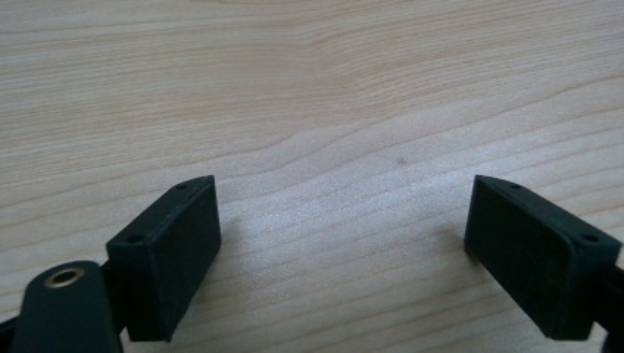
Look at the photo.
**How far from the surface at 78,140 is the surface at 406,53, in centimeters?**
14.5 cm.

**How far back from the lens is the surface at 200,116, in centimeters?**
13.1 cm.

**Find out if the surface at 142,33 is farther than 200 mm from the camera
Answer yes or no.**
No.

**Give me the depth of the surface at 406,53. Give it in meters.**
0.147 m.

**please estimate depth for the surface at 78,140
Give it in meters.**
0.127 m.

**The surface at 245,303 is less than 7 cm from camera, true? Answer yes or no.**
No.

